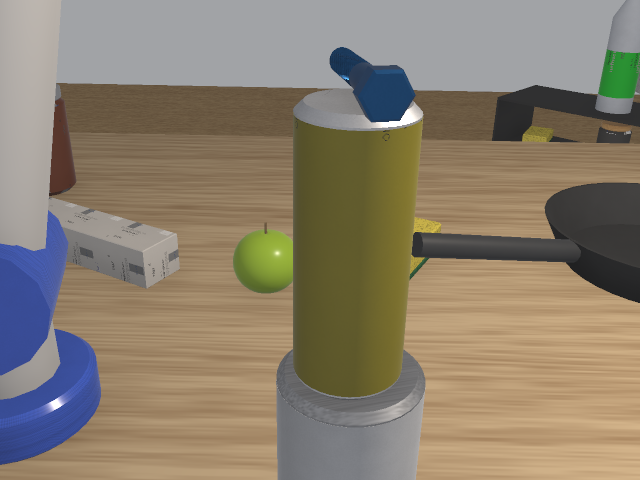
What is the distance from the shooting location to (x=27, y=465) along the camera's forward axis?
41.4 cm

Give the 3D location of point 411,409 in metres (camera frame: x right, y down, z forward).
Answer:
(0.043, 0.079, 0.307)

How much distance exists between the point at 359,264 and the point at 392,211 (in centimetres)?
2.6

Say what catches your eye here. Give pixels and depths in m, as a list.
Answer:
- box [116,244]: 0.613 m
- bolt [375,86]: 0.232 m

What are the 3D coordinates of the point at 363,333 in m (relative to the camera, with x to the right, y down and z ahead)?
(0.019, 0.040, 0.286)

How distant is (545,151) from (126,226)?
2.184ft

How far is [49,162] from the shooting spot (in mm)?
388

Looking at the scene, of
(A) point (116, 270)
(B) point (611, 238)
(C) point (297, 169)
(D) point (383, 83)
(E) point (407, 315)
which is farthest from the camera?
(B) point (611, 238)

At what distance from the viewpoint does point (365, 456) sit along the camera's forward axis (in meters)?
0.30

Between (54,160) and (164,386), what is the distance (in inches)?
16.87

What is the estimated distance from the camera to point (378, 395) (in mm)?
309

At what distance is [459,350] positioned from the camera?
535 millimetres

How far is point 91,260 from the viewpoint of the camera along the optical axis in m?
0.64

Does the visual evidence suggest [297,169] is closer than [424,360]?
Yes

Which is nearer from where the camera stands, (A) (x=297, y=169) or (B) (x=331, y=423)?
(A) (x=297, y=169)

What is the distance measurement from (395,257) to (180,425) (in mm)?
245

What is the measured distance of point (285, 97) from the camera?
488.8 centimetres

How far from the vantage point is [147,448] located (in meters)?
0.43
